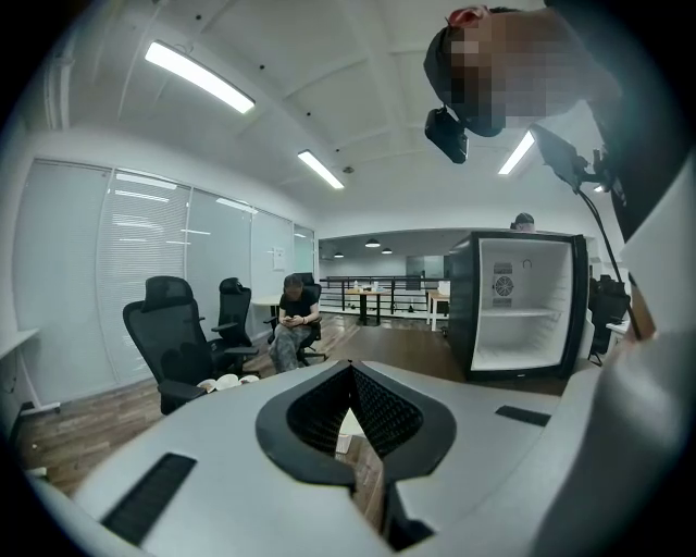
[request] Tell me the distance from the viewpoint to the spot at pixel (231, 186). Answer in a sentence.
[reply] The spot at pixel (231, 186) is at a depth of 2.13 m.
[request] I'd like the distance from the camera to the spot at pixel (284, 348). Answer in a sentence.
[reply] From the look of it, the spot at pixel (284, 348) is 1.38 m from the camera.
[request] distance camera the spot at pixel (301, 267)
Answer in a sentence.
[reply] Measured from the camera, the spot at pixel (301, 267) is 3.99 m away.
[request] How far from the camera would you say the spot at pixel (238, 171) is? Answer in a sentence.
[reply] The z-distance from the camera to the spot at pixel (238, 171) is 2.21 m.
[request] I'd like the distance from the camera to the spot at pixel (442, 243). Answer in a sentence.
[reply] The distance between the lens and the spot at pixel (442, 243) is 5.48 m.
